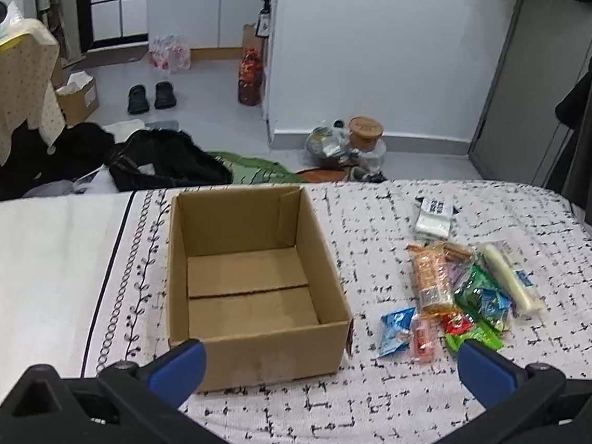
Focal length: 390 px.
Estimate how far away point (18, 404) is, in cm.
6.0
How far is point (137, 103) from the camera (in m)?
1.642
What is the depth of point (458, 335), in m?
0.435
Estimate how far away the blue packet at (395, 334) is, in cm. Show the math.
Physical size ≈ 4.8 cm
Edges: (393, 353), (398, 310)
Size in pixels = sqrt((398 - 393)^2 + (353 - 310)^2) = 43 px
Depth = focal length * physical size / size in pixels = 390 * 4.8 / 43 = 43.5 cm
